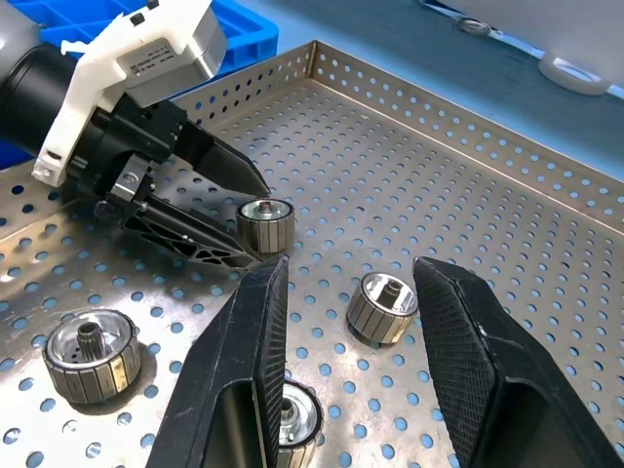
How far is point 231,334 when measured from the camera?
69 millimetres

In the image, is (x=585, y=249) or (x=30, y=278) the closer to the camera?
(x=30, y=278)

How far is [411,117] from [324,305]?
0.770 feet

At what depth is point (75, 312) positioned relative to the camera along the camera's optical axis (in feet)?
0.638

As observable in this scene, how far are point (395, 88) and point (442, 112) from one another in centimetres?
5.1

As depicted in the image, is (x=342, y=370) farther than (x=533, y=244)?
No

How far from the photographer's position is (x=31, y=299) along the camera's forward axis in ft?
0.635

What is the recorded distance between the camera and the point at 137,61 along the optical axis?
0.155 m

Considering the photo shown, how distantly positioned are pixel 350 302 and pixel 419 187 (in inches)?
5.67

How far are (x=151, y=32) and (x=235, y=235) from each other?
10.6 cm

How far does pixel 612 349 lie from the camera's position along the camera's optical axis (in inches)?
9.66

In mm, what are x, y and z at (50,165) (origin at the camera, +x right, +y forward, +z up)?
(-113, 170, 32)

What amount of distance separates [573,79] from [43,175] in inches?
23.72

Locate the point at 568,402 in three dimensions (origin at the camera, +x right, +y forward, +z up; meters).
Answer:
(0.041, 0.058, -0.025)

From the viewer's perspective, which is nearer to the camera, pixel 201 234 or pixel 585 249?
pixel 201 234

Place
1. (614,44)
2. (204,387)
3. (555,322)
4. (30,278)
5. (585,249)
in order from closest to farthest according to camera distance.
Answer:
(204,387) → (30,278) → (555,322) → (585,249) → (614,44)

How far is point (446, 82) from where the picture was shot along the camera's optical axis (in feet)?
1.494

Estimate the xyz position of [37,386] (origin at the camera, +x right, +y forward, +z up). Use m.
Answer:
(-0.117, 0.169, -0.067)

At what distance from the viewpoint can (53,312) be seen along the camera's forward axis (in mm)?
192

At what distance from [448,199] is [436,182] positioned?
0.066 ft

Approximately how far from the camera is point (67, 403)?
16.7 centimetres

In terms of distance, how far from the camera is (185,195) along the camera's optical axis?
264 mm

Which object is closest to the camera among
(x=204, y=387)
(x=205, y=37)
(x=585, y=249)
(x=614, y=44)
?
(x=204, y=387)
